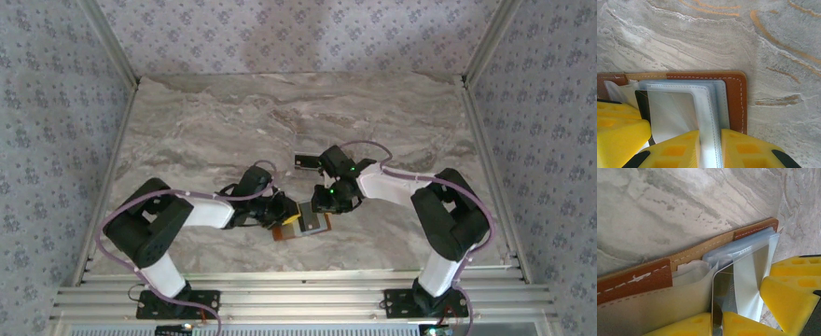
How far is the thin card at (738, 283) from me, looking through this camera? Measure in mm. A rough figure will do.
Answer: 99 millimeters
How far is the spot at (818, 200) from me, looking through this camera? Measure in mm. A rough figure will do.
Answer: 226 millimeters
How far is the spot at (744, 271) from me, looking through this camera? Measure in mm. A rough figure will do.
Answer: 100 millimeters
